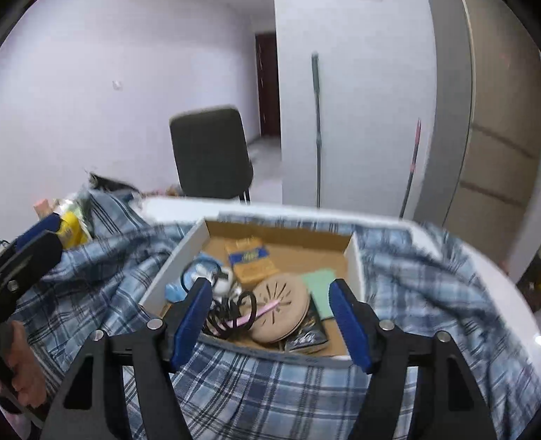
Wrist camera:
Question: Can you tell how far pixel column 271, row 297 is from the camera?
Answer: ~22.6 cm

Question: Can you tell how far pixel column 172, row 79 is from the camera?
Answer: ~172.8 cm

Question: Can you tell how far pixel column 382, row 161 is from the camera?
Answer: ~116.7 cm

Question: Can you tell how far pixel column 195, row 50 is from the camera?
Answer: ~186.5 cm

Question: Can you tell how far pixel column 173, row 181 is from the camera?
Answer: ~217.0 cm

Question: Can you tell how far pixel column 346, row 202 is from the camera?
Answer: ~139.9 cm

